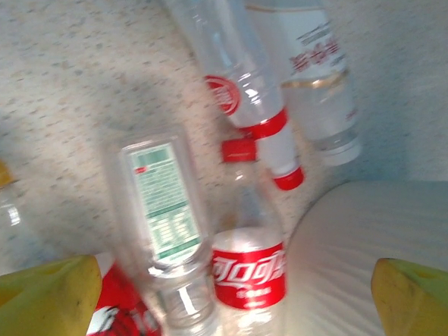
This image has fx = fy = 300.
Q: Measure the red-labelled bottle located at (x=249, y=275) to the surface at (x=155, y=84), straight line. Roughly is fine.
A: roughly 17 cm
Q: What's the 3D distance the surface at (x=365, y=43) to the bin wall located at (x=383, y=249)? Roughly is fine.
A: roughly 25 cm
Q: How far off is the surface at (x=213, y=115) from the surface at (x=353, y=18)? Roughly is fine.
A: roughly 21 cm
Q: From the camera, how far is the red-labelled bottle located at (x=249, y=275)? Roughly is fine.
A: roughly 22 cm
Q: Is the bin wall located at (x=383, y=249) more than 11 cm from where the picture was taken? Reply YES or NO.
A: YES
